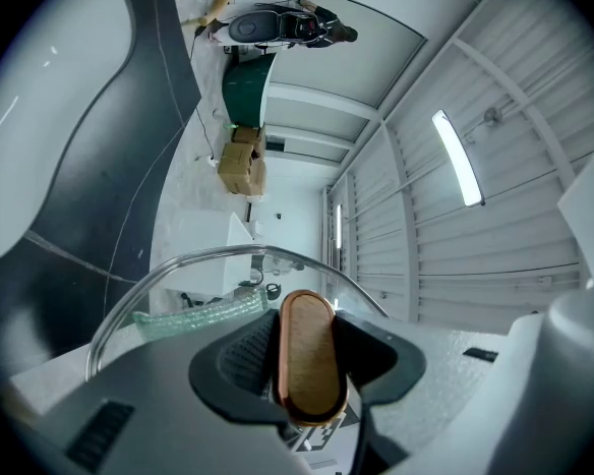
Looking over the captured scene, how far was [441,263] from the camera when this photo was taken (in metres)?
1.46

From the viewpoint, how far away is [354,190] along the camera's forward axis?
396.8 centimetres

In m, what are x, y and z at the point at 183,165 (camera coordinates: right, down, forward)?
(-1.150, -0.723, 1.279)

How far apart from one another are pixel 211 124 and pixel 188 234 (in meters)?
1.48

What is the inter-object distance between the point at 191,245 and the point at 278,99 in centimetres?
297.7

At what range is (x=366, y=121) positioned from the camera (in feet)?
8.69

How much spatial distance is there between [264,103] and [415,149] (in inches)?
102.87

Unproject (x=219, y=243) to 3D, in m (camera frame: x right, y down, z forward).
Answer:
(-0.697, 0.055, 1.303)

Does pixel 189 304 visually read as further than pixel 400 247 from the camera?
No

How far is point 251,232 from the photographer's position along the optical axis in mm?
4267

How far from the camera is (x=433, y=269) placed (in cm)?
157.6

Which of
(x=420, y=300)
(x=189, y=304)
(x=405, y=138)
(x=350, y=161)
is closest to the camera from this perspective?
(x=189, y=304)

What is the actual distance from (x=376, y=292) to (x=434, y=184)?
2198 mm

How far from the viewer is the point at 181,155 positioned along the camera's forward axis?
47.47 inches

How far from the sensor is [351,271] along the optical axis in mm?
3561

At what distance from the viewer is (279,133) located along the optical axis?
3062 mm

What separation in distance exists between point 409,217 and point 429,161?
901mm

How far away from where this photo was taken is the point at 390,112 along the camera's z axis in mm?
2192

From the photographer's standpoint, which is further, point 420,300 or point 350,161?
point 350,161

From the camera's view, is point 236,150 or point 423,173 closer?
point 423,173

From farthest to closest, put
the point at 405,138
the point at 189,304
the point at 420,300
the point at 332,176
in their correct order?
the point at 332,176
the point at 405,138
the point at 420,300
the point at 189,304

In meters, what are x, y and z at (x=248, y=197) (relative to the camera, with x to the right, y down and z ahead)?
(-1.488, -1.216, 4.547)

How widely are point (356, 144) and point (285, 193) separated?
2755 millimetres
